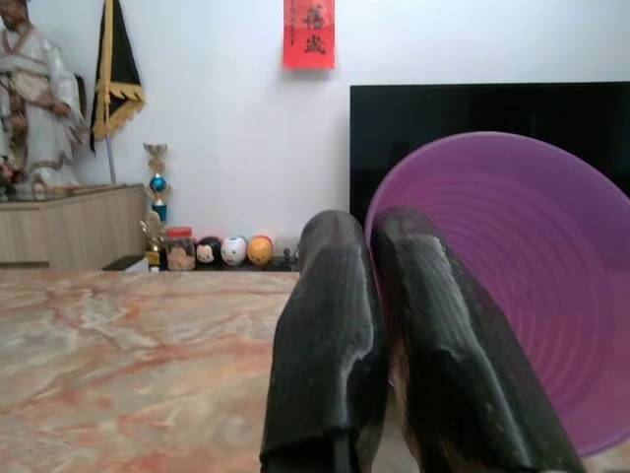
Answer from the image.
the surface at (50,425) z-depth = 40.6 cm
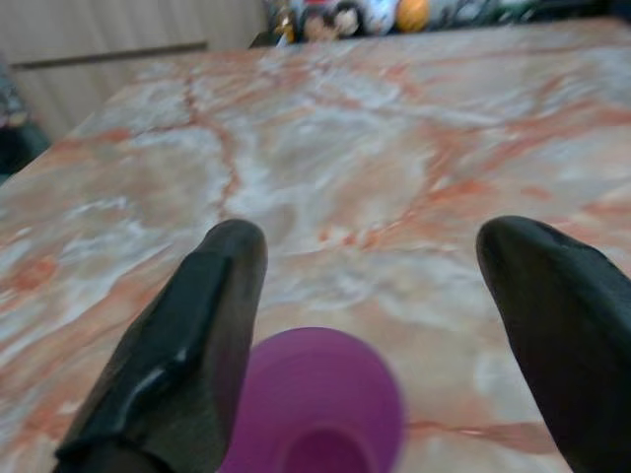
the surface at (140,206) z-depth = 40.9 cm
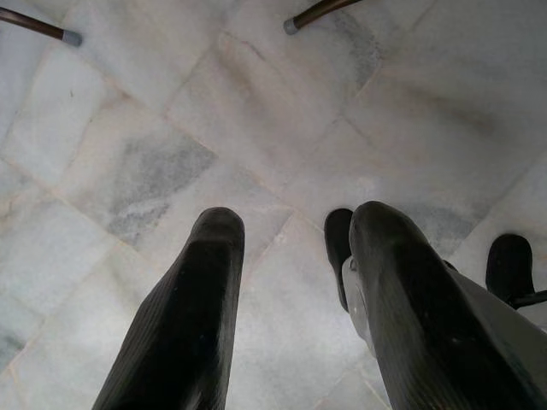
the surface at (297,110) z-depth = 63.6 cm
